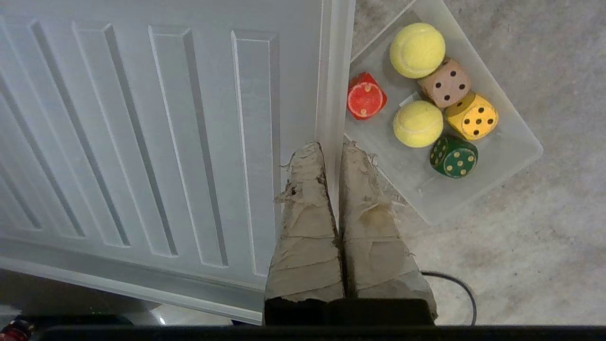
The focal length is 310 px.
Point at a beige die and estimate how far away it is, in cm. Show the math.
Location: (444, 82)
Edges: (436, 70), (459, 101)
Apparent size = √((459 - 436)² + (101 - 70)²) = 39 px
Real size ≈ 5.1 cm
Distance = focal length × real size / apparent size = 310 × 5.1 / 39 = 40.5 cm
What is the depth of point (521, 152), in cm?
40.4
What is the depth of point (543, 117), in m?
0.450
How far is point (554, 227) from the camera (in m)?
0.528
